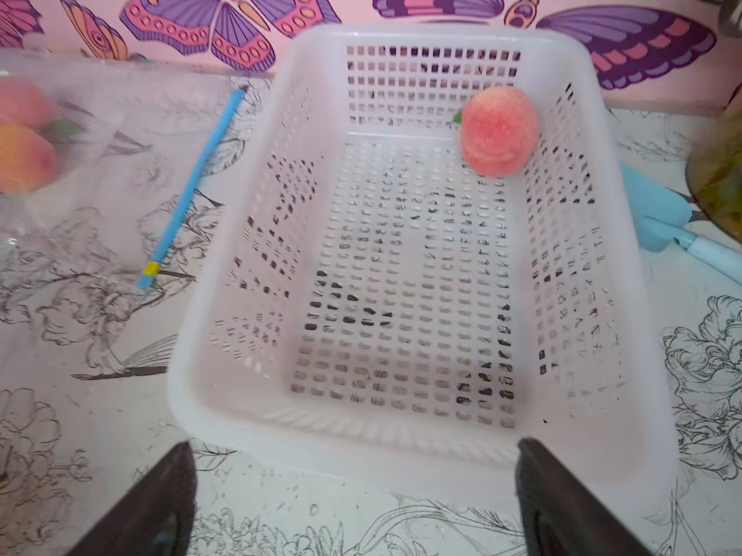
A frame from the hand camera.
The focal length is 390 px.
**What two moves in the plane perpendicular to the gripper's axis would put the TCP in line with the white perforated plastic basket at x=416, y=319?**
right by 2.0 inches, then down by 4.6 inches

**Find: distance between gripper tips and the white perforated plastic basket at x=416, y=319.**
9.6 inches

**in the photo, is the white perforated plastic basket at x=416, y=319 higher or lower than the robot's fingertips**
higher

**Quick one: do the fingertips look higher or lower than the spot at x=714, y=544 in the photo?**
higher

